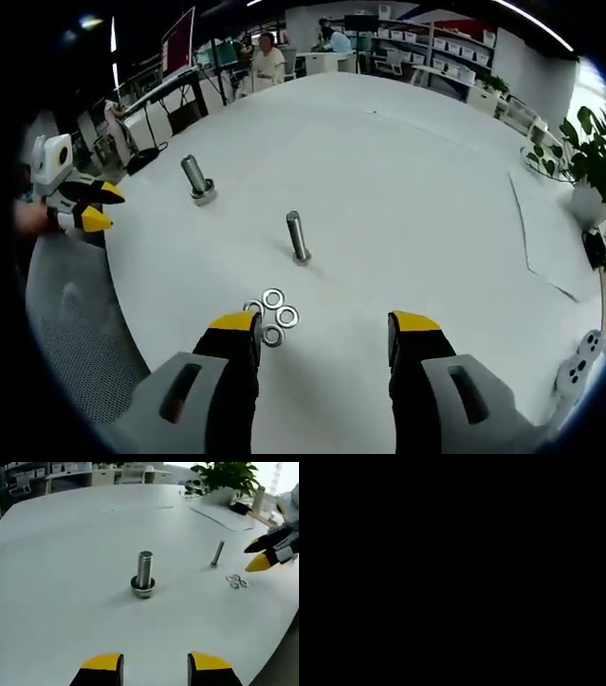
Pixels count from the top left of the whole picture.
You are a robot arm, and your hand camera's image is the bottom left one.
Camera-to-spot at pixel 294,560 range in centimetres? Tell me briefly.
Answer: It's 45.4 cm away.
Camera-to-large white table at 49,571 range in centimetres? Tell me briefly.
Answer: It's 27.2 cm away.
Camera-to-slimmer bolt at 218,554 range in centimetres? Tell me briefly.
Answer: It's 31.5 cm away.
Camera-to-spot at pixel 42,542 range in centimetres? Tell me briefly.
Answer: It's 34.9 cm away.
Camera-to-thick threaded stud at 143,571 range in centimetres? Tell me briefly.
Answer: It's 22.4 cm away.
